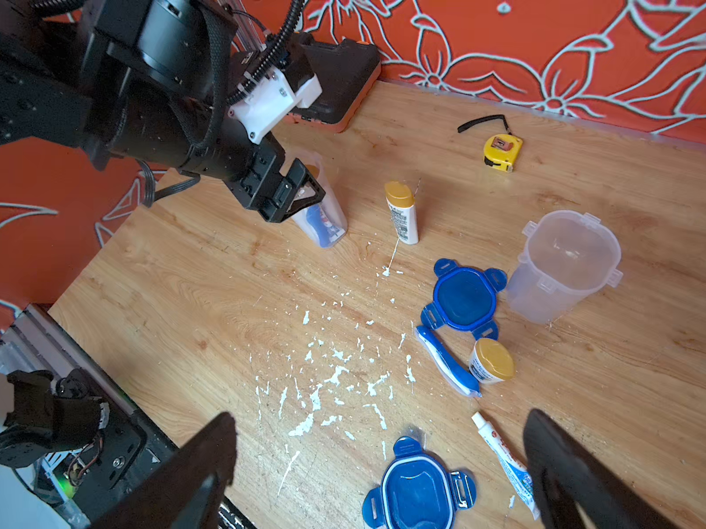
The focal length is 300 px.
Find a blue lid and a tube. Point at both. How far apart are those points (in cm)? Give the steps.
Blue lid: pixel (462, 307), depth ≈ 41.3 cm
Tube: pixel (515, 469), depth ≈ 32.2 cm
Difference across the image ≈ 15.4 cm
Depth difference = 41.3 − 32.2 = 9.1 cm
Total distance = √(difference across the image² + depth difference²) = √(15.4² + 9.1²) = 17.9 cm
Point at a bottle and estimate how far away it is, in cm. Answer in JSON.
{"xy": [397, 191], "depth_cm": 37.4}
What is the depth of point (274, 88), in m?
0.28
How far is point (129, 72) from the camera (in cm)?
20.3
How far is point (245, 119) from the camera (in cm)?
29.6
